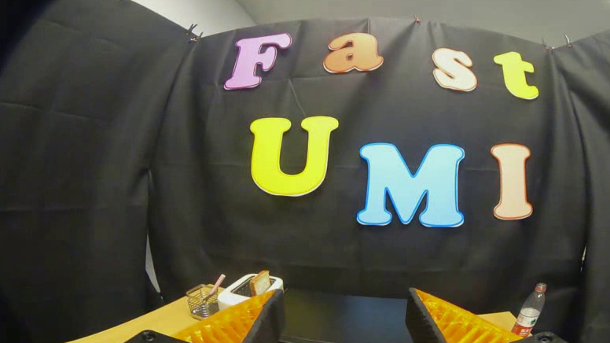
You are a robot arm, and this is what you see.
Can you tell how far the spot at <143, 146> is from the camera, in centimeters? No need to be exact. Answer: 90 centimeters.
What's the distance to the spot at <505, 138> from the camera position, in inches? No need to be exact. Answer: 27 inches.
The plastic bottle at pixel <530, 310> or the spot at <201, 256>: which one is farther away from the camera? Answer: The spot at <201, 256>.
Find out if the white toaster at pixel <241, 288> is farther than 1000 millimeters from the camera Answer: No.
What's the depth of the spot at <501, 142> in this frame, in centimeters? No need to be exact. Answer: 69 centimeters.
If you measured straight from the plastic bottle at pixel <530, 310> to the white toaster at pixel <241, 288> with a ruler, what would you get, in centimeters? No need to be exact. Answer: 77 centimeters.
